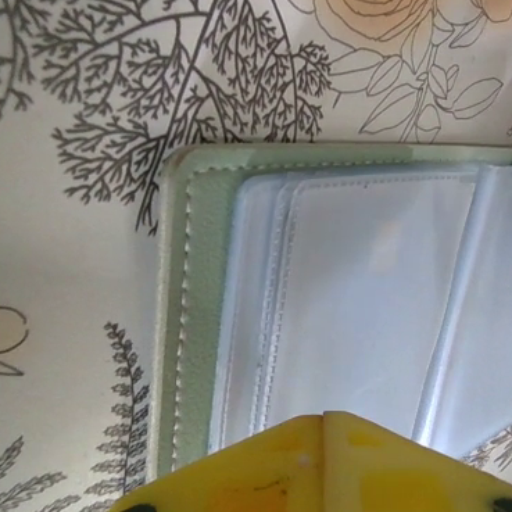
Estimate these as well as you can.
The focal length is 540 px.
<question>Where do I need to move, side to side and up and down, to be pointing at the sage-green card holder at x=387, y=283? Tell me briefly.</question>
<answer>Move 14 mm to the right and 13 mm up.</answer>
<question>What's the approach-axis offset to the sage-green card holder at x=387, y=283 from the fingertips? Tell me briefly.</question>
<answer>Around 32 mm to go.</answer>
